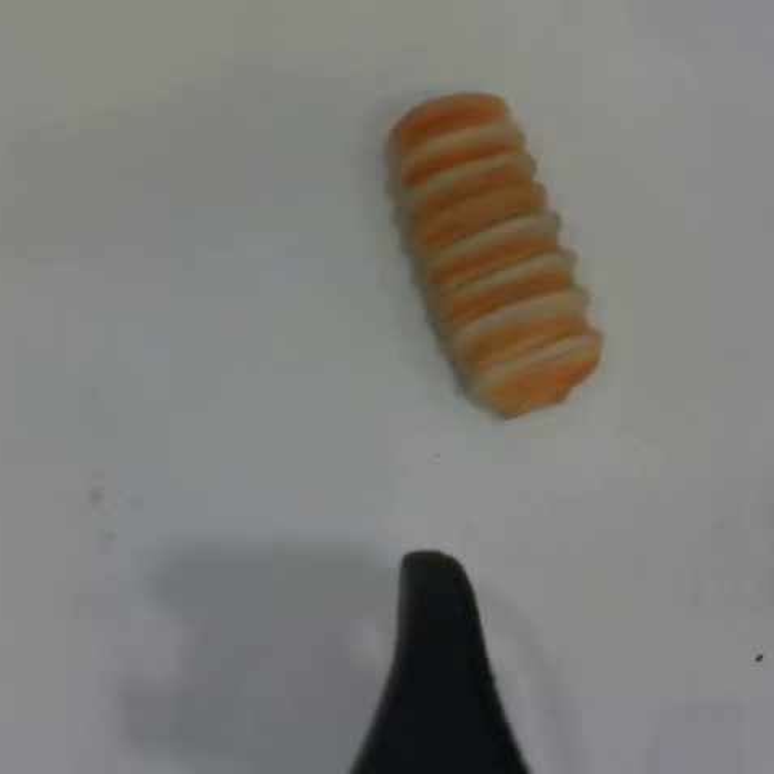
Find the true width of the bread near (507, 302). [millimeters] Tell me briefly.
Close to 63 mm.
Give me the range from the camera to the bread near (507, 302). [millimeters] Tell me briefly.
Maybe 422 mm.
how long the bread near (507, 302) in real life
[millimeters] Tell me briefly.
My estimate is 147 mm.
